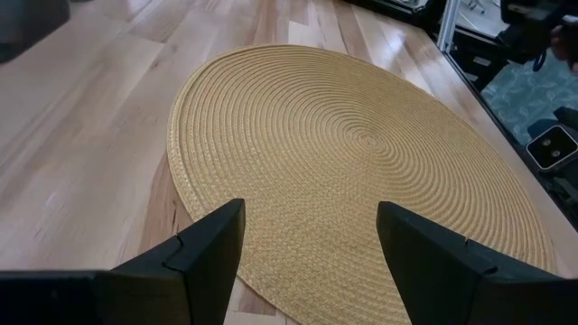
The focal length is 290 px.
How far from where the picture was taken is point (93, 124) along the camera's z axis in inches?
8.21

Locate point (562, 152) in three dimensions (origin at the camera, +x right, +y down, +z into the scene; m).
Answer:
(0.318, -0.015, 0.339)

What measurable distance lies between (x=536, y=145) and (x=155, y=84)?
446 mm

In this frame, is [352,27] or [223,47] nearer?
[223,47]

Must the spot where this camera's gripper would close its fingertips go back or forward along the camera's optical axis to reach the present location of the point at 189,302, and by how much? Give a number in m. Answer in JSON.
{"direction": "back", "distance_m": 0.049}

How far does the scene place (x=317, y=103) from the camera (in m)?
0.308

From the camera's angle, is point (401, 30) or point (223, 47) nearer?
point (223, 47)

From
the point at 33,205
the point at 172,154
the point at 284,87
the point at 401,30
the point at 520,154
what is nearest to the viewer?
the point at 33,205

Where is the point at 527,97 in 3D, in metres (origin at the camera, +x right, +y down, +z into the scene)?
(1.773, -0.504, 2.164)

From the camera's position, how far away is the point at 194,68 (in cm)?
29.0

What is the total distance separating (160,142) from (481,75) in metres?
0.834

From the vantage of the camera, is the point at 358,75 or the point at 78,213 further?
the point at 358,75

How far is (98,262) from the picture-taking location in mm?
150

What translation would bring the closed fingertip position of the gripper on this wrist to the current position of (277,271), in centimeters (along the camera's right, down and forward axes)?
(-1.8, 4.4, 6.5)

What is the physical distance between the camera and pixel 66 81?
0.229 meters

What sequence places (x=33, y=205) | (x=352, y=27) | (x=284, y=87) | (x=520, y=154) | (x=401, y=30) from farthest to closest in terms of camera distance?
(x=401, y=30), (x=352, y=27), (x=520, y=154), (x=284, y=87), (x=33, y=205)

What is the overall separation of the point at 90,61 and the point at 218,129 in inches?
5.19

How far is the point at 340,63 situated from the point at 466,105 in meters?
0.215

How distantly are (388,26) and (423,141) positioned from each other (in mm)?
385

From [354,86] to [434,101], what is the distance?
128 millimetres

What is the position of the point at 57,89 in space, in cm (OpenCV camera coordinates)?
(-17.8, -5.8, 22.0)

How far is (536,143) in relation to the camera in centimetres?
36.7

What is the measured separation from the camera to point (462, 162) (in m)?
0.318

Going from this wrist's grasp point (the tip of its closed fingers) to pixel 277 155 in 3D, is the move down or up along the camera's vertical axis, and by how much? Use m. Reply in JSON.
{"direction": "up", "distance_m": 0.027}

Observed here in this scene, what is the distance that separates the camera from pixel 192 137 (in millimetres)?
225

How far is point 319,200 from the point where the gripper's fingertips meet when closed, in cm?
11.2

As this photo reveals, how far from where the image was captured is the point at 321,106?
0.308 meters
